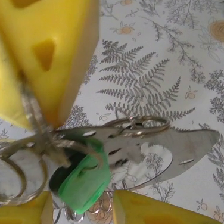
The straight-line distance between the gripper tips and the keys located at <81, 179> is 0.010 meters.
